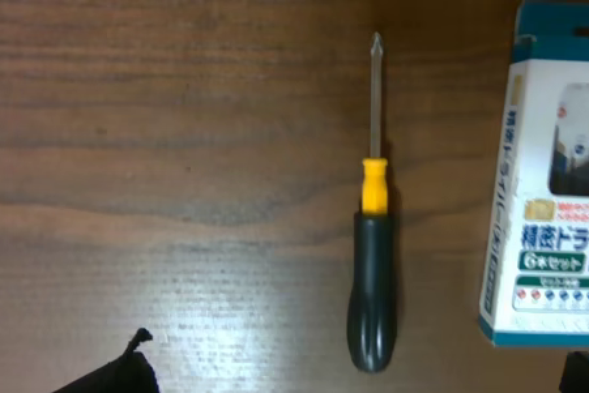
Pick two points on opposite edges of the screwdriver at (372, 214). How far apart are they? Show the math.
Real span ≈ 14.5 cm
Endpoints: (372, 47), (372, 372)
Apparent span = 372 - 47 = 325 px
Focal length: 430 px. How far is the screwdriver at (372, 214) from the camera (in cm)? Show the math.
Depth = focal length * real span / apparent span = 430 * 14.5 / 325 = 19.2 cm
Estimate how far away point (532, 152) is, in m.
0.170
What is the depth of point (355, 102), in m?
0.184
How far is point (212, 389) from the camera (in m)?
0.217
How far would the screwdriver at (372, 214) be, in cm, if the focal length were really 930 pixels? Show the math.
Depth = focal length * real span / apparent span = 930 * 14.5 / 325 = 41.5 cm
